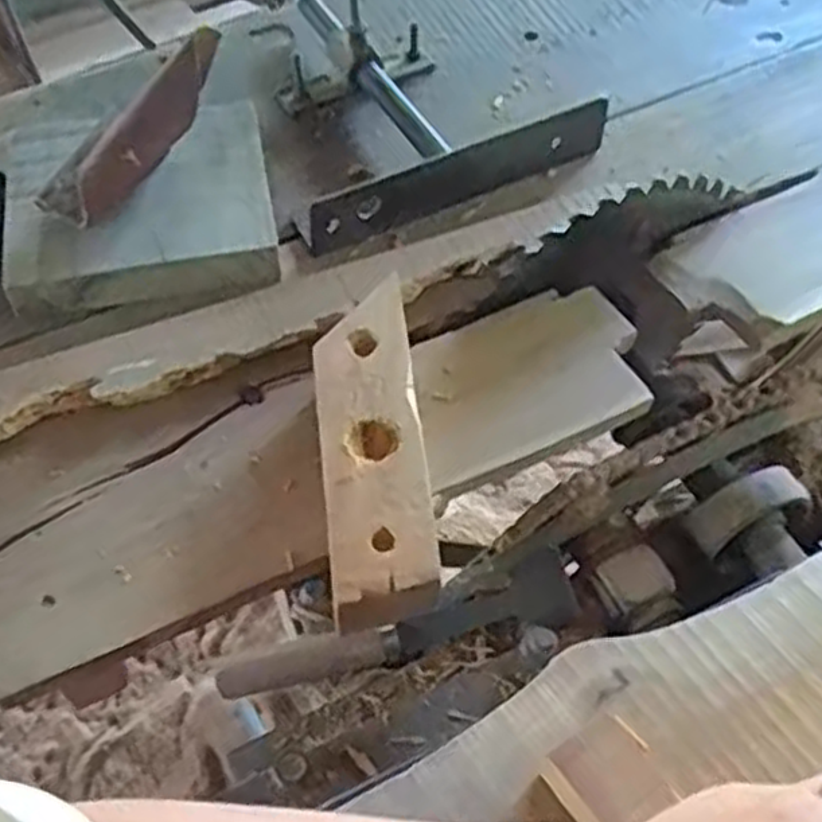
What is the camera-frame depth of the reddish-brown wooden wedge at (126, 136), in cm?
68.3
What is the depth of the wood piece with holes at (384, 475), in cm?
57.5
